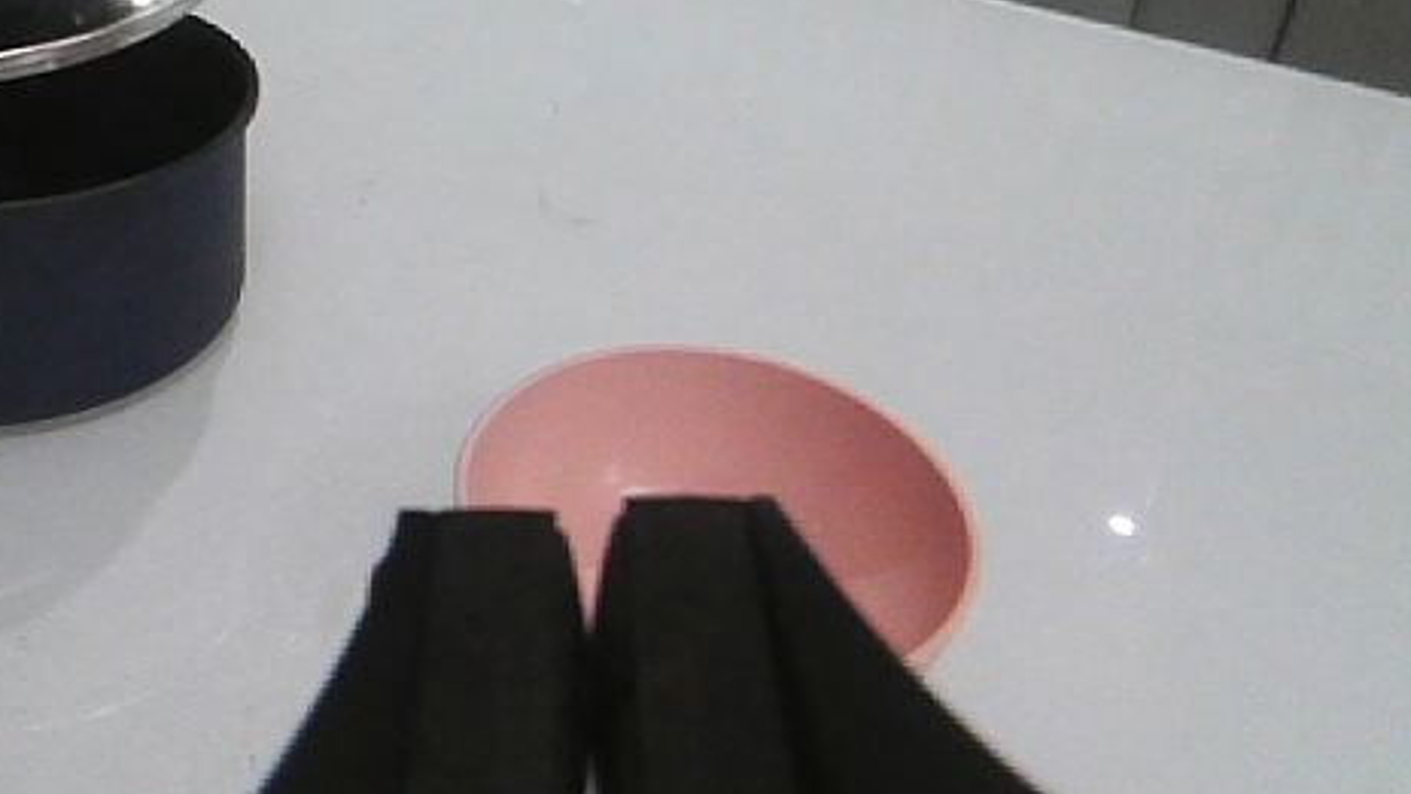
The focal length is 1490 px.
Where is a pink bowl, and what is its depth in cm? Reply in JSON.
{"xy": [606, 427], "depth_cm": 44.0}
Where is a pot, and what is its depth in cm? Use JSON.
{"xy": [4, 250], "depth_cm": 43.7}
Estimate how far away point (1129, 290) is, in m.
0.620
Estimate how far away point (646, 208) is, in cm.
64.2
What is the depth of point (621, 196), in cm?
64.8
